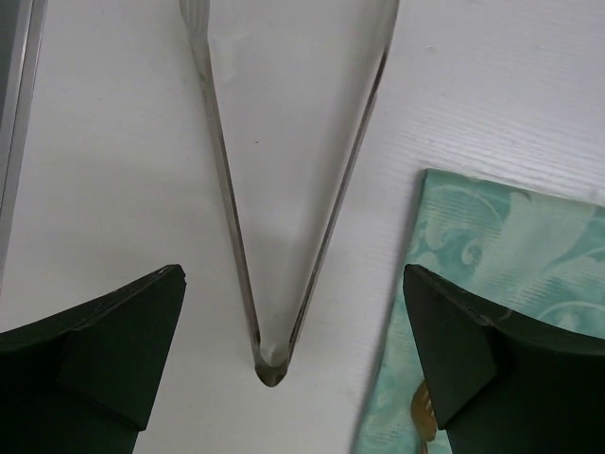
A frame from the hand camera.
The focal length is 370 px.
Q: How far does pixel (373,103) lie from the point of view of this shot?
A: around 22.6 centimeters
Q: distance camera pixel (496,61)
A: around 21.7 centimeters
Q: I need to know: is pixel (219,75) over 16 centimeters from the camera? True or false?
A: true
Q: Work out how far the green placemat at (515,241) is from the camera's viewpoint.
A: around 22.0 centimeters
